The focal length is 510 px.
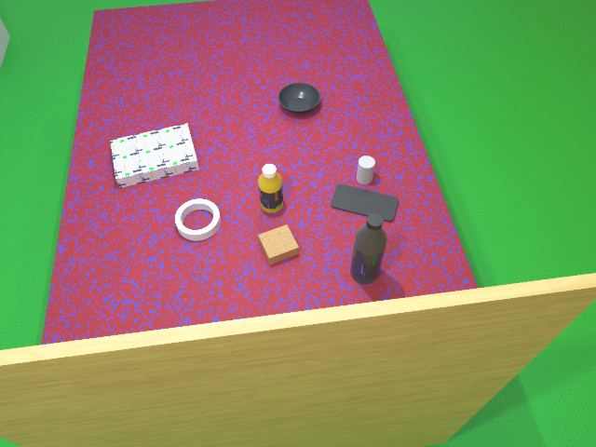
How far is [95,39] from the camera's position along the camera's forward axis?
1.59 meters

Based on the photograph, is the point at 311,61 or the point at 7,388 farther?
the point at 311,61

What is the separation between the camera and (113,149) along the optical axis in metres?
1.27

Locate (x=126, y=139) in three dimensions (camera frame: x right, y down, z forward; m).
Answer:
(-0.438, -0.215, 1.295)

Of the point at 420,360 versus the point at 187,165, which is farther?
the point at 187,165

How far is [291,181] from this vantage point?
1.26 metres

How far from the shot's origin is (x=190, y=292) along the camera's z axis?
1.08 m

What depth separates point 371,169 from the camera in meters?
1.20

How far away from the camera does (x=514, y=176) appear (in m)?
2.04

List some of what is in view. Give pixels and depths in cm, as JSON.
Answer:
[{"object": "cylinder", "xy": [365, 169], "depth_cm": 120.3}, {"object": "book", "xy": [153, 155], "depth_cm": 126.1}]

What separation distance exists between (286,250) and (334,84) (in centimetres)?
59.2

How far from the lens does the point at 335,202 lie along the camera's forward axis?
1.21 meters

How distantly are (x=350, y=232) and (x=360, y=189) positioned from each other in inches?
4.85

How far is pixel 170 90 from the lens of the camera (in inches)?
57.08

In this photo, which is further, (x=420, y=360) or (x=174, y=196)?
(x=174, y=196)

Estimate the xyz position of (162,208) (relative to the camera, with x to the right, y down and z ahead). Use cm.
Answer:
(-32.3, -3.7, 121.1)

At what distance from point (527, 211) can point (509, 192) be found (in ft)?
0.35

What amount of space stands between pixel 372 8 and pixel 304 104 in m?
1.59
